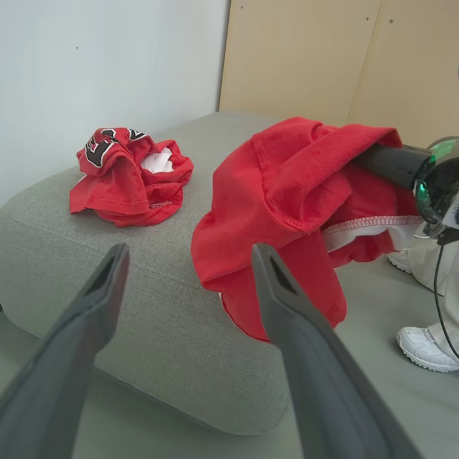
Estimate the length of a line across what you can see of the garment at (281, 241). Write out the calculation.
Real span ≈ 18.8 cm
Edges: (225, 309), (376, 127)
Span in pixels = sqrt((376 - 225)^2 + (309 - 127)^2) = 236 px
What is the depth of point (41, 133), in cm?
67.5
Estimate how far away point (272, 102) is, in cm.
138.7
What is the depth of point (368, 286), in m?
0.934
